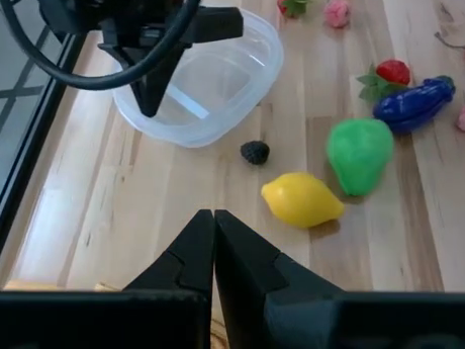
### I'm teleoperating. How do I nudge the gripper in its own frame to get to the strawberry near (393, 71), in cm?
17.6 centimetres right; 3.9 centimetres up; 21.3 centimetres forward.

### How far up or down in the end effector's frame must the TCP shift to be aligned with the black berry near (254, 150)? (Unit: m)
0.033 metres down.

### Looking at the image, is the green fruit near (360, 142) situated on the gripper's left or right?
Right.

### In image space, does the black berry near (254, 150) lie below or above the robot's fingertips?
Above.

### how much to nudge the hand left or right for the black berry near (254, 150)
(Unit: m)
0.052 metres right.

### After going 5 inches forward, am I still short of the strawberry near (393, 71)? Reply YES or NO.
YES.

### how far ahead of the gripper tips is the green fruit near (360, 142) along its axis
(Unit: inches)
5.7 inches.

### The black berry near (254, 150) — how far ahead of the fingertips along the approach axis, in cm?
20.4 centimetres.

